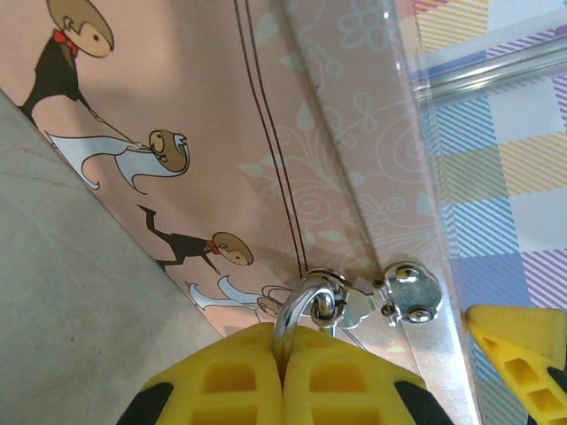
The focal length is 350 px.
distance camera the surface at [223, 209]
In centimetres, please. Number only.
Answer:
8.9
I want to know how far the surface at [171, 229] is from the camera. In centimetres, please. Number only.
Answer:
10.0
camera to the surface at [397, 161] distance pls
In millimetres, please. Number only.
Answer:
67
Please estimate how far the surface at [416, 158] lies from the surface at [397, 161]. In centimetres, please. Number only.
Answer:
0.4
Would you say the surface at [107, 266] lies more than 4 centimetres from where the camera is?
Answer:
yes
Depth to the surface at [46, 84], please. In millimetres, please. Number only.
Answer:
77
